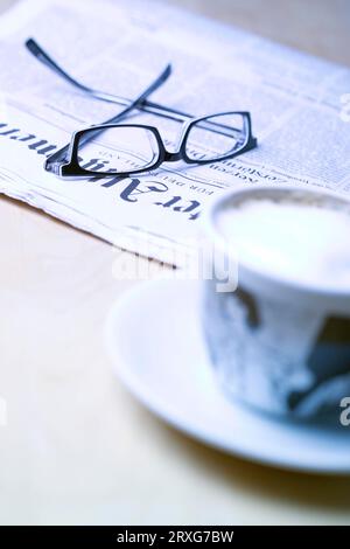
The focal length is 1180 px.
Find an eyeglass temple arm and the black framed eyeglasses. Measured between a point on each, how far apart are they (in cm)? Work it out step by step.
Eyeglass temple arm: pixel (119, 99), depth ~ 87.5 cm
Black framed eyeglasses: pixel (145, 137), depth ~ 81.8 cm
Offset in the image plane ~ 4.0 cm
Depth offset = 87.5 - 81.8 = 5.7 cm
Total distance = sqrt(offset in the image plane**2 + depth offset**2) = sqrt(4.0**2 + 5.7**2) = 7.0 cm
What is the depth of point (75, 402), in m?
0.590
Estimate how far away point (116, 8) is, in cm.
103.0
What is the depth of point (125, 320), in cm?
60.4
